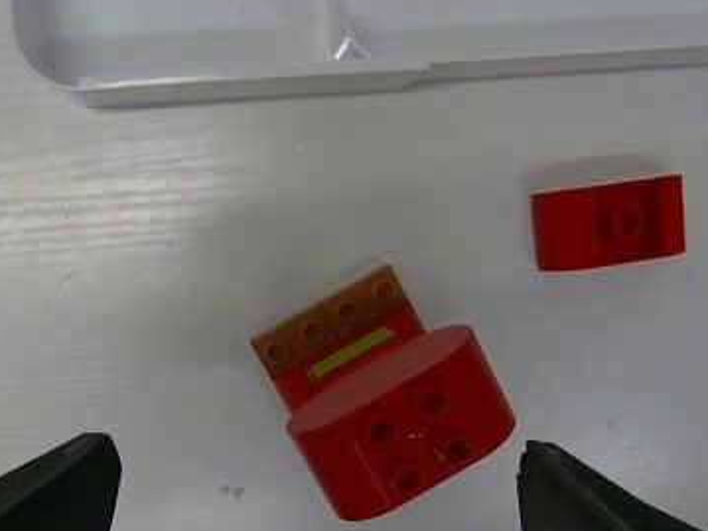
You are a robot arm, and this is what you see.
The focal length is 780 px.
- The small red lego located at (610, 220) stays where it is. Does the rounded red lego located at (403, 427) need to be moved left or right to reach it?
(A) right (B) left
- A
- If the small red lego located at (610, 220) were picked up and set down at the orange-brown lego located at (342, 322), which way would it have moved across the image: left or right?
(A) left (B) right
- A
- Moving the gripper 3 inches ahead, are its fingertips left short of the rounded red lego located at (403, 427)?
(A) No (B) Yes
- A
